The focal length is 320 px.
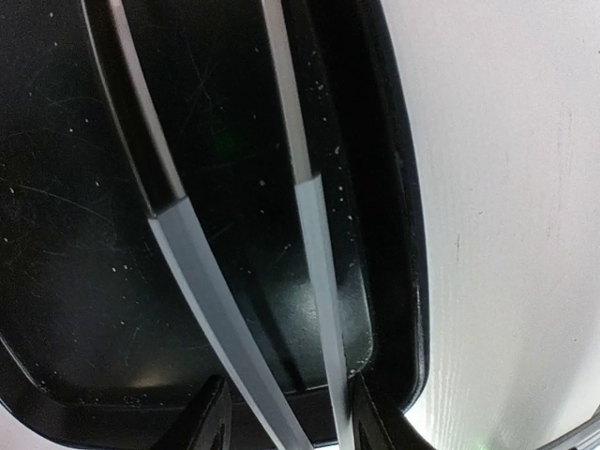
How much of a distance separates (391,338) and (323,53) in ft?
0.338

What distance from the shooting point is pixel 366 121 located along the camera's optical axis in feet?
0.281

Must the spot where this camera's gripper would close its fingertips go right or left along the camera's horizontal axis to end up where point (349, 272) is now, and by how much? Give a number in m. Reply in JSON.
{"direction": "right", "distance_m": 0.021}

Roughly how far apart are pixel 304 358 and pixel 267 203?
0.069m

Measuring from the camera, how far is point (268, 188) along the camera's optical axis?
0.103 meters

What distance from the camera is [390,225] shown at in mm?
93

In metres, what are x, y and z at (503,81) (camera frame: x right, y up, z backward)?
(0.075, 0.051, -0.090)

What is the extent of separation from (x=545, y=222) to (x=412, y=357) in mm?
82

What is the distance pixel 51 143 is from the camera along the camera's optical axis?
0.095m

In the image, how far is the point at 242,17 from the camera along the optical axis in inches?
3.28

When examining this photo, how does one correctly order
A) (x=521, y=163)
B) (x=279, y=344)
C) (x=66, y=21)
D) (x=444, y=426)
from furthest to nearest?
(x=444, y=426)
(x=279, y=344)
(x=521, y=163)
(x=66, y=21)

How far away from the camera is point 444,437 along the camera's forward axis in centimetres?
16.2

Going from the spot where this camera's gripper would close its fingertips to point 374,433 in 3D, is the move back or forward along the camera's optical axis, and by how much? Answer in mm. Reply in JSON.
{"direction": "back", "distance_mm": 23}

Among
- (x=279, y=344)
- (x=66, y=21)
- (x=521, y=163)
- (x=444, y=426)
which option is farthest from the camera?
(x=444, y=426)

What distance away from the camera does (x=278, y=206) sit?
0.105m

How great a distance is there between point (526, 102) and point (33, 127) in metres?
0.187

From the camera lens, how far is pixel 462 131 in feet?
0.318

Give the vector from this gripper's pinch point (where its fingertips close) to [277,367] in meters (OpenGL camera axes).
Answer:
(-0.006, -0.010, -0.038)

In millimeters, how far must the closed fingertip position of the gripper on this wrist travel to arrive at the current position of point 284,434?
40

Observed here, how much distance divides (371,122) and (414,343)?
0.073 m

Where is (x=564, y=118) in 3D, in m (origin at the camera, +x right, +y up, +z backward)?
(0.110, 0.043, -0.093)

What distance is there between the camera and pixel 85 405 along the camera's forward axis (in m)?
0.146

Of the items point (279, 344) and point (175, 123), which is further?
point (279, 344)

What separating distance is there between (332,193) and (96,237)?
0.090 meters

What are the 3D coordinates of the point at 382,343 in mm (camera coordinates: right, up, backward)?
(36, -48, -122)

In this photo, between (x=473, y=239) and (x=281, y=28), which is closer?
(x=281, y=28)

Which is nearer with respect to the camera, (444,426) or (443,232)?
(443,232)
